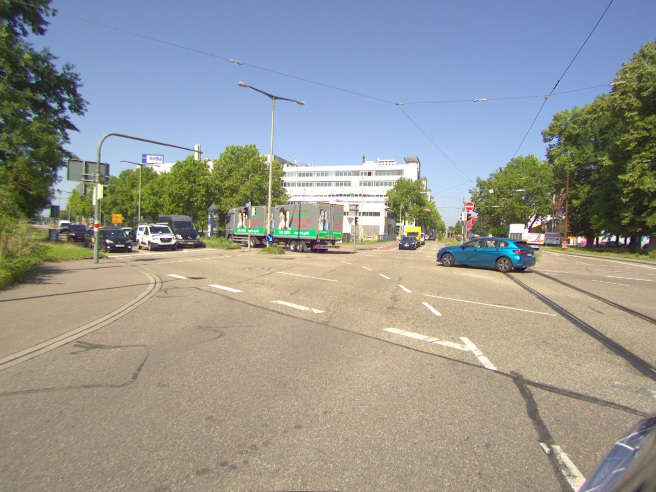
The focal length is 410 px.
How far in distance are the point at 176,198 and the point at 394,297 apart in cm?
5979

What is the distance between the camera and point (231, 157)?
66306mm

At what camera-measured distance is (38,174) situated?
25.7 meters

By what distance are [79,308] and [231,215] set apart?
3448 centimetres

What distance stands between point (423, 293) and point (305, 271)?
18.3 ft

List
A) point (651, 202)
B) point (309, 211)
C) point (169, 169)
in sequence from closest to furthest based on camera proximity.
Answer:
point (309, 211)
point (651, 202)
point (169, 169)

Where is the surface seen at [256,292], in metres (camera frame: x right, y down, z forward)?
(-1.73, 1.08, 9.68)

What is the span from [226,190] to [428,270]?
53.9 meters

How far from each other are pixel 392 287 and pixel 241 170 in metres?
56.3

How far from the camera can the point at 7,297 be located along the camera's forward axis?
759 cm

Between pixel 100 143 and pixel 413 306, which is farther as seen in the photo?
pixel 100 143

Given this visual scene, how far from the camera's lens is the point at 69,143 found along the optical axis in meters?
33.4

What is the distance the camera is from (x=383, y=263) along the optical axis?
778 inches

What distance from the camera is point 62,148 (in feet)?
89.5

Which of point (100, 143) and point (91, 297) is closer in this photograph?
point (91, 297)

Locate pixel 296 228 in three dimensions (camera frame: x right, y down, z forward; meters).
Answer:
(-2.51, -1.34, 31.78)

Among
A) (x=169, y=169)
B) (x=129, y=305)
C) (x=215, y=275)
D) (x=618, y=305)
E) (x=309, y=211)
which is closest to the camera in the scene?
(x=129, y=305)

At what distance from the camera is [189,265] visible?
16090 millimetres

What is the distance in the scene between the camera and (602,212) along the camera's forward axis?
50.5 metres

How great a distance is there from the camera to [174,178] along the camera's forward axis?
2407 inches

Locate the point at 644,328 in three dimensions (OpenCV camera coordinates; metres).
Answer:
(5.25, 1.32, 7.16)

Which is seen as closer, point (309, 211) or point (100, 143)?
point (100, 143)

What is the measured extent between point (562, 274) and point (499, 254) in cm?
245
